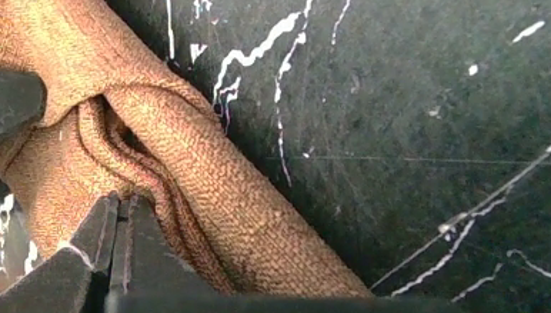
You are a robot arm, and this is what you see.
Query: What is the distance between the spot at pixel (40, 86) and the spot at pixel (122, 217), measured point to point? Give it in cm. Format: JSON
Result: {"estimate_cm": 5.3}
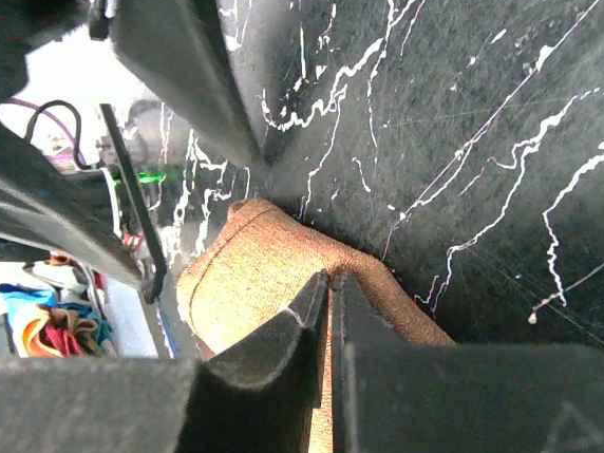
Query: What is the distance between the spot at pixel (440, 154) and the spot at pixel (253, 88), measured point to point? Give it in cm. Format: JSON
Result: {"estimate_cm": 10.9}
